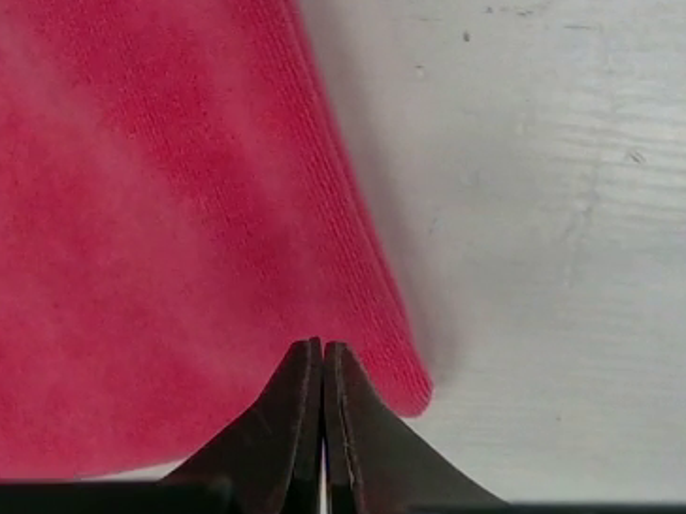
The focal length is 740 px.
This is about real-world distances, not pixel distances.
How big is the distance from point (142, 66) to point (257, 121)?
0.105ft

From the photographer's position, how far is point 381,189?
20.3cm

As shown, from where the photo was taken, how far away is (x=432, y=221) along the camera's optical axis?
20.4 cm

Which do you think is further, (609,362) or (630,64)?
(609,362)

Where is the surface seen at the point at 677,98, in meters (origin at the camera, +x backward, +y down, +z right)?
(-0.184, -0.039, 0.082)

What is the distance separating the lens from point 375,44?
18.8cm

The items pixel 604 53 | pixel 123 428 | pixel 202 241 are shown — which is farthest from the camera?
pixel 123 428

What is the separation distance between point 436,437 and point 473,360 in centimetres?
3.1

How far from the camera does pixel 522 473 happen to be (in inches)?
9.21

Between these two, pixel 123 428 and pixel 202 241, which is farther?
pixel 123 428

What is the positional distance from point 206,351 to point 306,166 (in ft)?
0.207

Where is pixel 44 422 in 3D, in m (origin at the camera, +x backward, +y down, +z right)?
(-0.228, 0.052, -0.093)

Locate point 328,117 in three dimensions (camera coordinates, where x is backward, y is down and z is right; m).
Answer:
(-0.189, -0.035, -0.004)

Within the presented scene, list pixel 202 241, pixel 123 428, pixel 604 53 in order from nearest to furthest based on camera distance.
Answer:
pixel 604 53 → pixel 202 241 → pixel 123 428

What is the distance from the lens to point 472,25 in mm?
183

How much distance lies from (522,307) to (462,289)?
0.059ft

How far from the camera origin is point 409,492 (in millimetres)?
77

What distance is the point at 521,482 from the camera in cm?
23.5

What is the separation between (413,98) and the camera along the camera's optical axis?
0.629 feet

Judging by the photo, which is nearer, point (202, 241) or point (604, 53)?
point (604, 53)

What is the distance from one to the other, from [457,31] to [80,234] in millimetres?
117

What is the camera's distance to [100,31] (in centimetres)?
18.5

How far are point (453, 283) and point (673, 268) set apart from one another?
0.194ft
